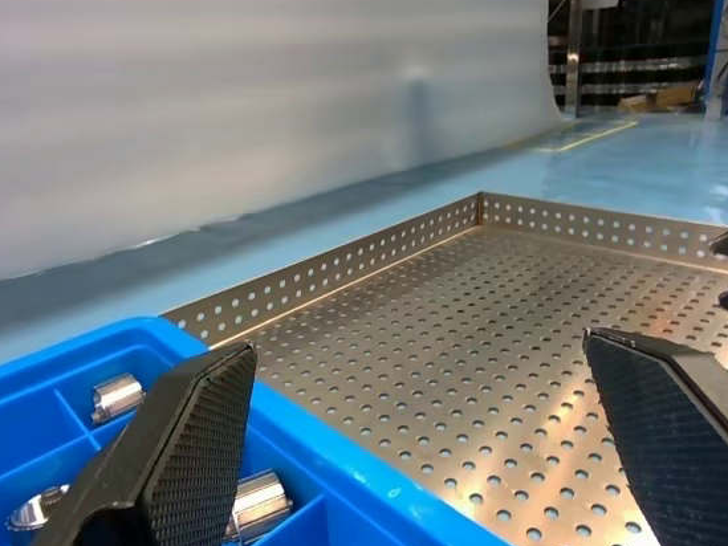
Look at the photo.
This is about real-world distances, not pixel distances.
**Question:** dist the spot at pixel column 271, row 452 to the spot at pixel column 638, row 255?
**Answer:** about 16.4 inches

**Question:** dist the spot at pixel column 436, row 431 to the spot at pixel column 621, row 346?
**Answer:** about 8.3 inches

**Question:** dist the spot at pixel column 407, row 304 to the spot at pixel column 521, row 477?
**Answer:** about 8.2 inches

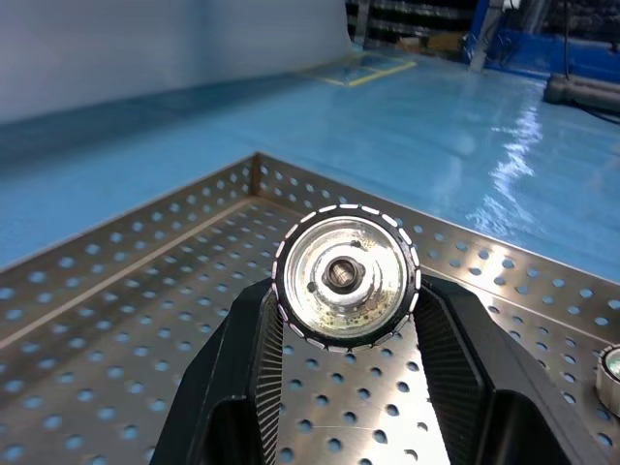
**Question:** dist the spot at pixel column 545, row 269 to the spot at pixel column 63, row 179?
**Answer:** about 14.4 inches

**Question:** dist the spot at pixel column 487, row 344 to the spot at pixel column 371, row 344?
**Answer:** about 1.1 inches

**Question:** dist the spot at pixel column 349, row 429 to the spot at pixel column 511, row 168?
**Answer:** about 15.1 inches

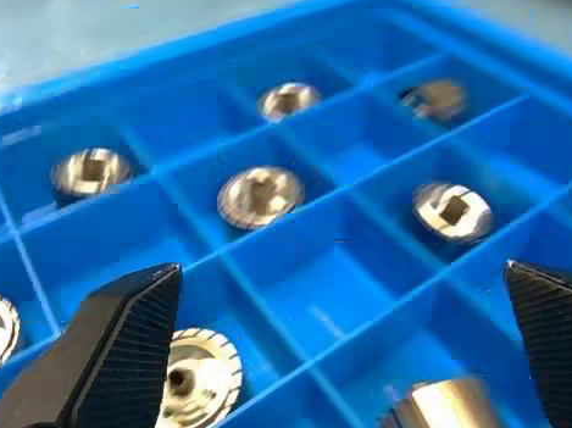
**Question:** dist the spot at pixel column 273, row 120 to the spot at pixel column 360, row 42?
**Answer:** about 3.5 inches

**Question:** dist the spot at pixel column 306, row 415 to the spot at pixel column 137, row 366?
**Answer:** about 3.8 inches

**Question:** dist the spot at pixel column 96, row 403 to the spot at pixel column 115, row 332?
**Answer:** about 0.4 inches

